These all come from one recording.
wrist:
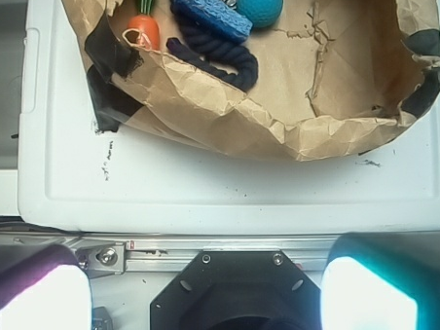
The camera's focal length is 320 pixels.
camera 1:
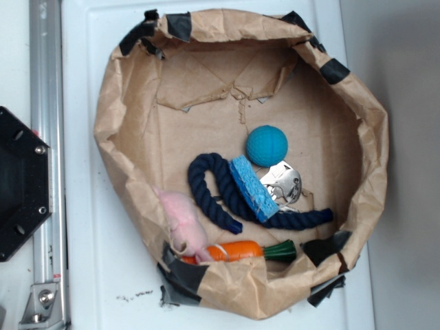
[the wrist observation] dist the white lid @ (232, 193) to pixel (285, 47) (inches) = 6
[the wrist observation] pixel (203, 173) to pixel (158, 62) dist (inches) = 5
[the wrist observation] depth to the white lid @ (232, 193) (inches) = 12
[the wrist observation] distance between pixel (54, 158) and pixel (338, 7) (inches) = 12
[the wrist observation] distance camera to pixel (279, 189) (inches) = 12
